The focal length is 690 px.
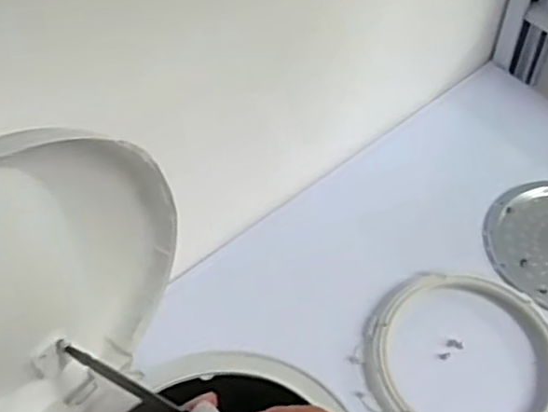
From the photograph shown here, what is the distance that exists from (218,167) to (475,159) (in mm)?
324

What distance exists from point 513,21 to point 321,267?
44.0cm

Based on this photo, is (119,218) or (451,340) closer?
(119,218)

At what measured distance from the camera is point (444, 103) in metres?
0.90

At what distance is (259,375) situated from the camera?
1.629ft

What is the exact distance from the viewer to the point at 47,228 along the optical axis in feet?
1.38

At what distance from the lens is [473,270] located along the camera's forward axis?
830 millimetres

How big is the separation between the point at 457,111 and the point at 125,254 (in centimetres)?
56.1

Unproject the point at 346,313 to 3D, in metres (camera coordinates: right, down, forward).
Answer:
(0.090, 0.133, 0.854)

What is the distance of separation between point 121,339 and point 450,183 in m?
0.50

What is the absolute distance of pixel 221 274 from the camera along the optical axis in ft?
2.82

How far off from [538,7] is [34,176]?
2.581 ft

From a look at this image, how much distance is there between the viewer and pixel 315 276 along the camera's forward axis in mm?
863

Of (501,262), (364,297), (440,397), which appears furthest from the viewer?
(364,297)

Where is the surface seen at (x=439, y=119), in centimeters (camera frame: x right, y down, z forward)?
(21.7, -11.3, 88.6)

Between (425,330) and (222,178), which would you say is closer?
(425,330)

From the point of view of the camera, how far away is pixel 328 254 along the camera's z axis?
0.86 metres

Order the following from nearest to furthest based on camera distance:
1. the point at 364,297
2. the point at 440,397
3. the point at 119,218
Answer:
the point at 119,218 < the point at 440,397 < the point at 364,297

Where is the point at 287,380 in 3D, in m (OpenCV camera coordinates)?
(0.010, 0.122, 0.491)

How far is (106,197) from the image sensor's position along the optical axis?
1.445ft

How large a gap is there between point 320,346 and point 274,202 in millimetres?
185

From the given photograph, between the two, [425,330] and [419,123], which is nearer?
[425,330]

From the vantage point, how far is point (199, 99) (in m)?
0.84
